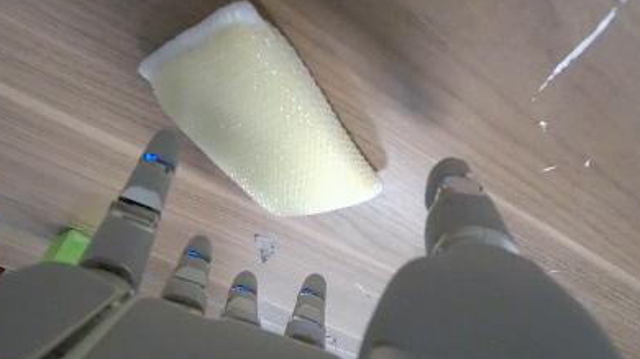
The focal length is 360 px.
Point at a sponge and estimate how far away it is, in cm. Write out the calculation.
Position in the image: (263, 112)
Opposite edges: (193, 26), (319, 212)
Size in the image = √((319 − 193)² + (212 − 26)²) = 225 px
True size ≈ 9.9 cm
Distance from the camera = focal length × true size / size in the image = 360 × 9.9 / 225 = 15.8 cm
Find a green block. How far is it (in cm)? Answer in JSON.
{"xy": [68, 243], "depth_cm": 36.7}
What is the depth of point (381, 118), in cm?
16.3
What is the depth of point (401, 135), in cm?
16.8
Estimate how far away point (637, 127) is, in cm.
13.7
